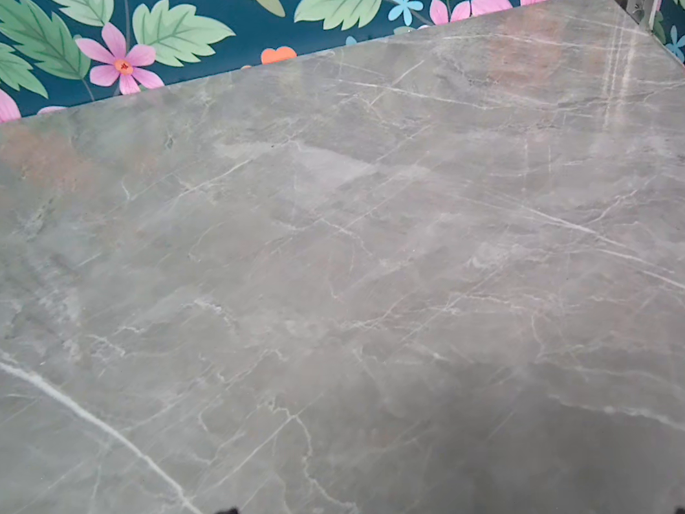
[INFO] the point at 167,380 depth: 23 cm
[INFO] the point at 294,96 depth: 37 cm
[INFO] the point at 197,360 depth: 23 cm
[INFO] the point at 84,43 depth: 45 cm
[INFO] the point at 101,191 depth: 35 cm
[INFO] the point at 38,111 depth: 49 cm
